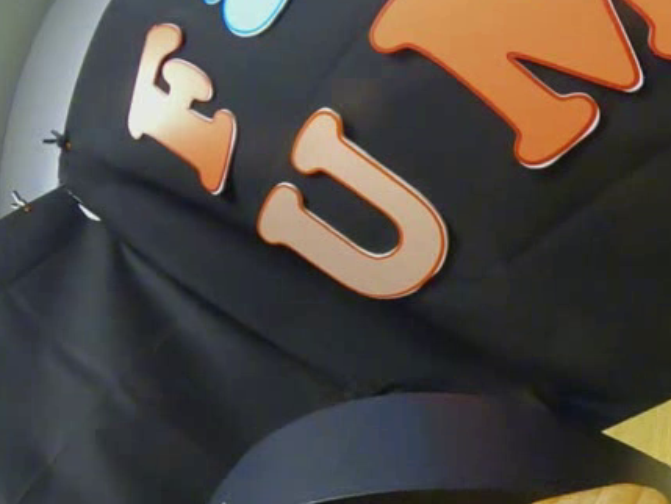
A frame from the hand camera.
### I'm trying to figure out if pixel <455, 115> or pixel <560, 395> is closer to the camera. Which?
pixel <455, 115>

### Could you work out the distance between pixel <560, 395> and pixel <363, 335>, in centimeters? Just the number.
34.8

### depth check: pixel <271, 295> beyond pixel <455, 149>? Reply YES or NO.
YES

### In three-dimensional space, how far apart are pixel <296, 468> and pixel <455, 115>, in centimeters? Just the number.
53.1

